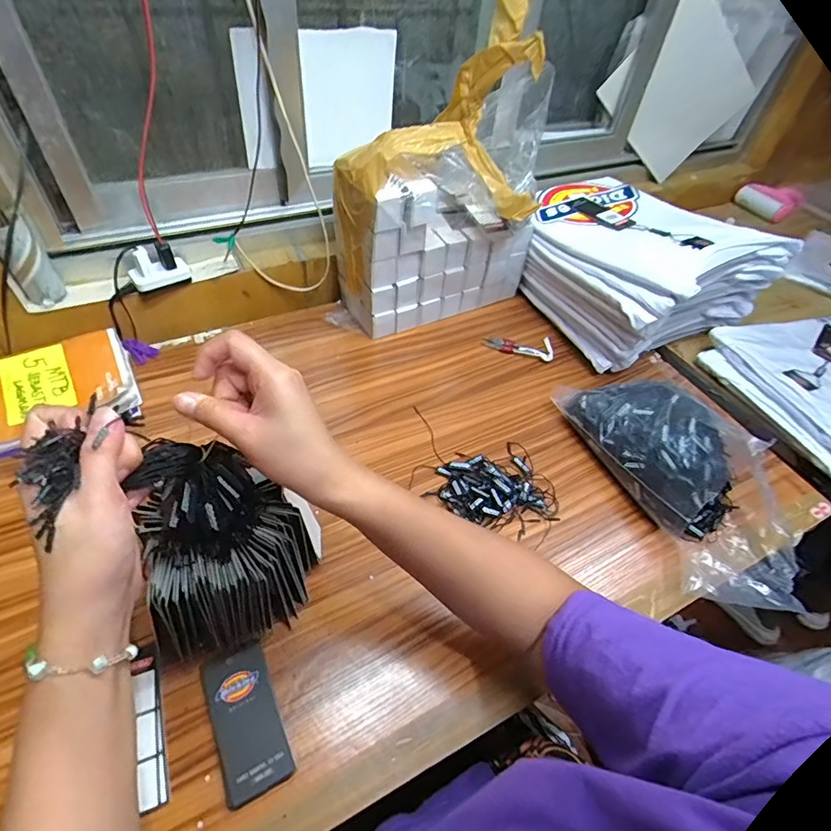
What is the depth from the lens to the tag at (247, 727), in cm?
39.0
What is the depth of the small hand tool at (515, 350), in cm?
73.2
